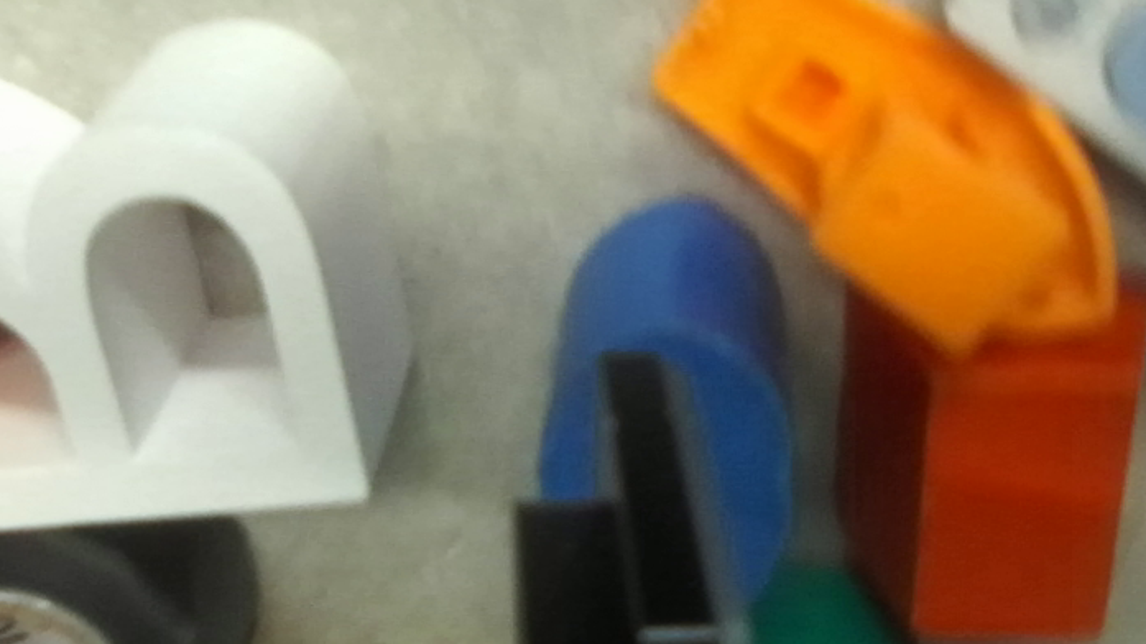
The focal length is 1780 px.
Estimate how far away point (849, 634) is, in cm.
24.2
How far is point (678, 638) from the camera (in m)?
0.114
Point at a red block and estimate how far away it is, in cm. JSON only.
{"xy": [988, 439], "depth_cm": 21.5}
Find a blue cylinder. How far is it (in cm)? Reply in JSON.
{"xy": [671, 291], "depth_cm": 20.9}
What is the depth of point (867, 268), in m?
0.197
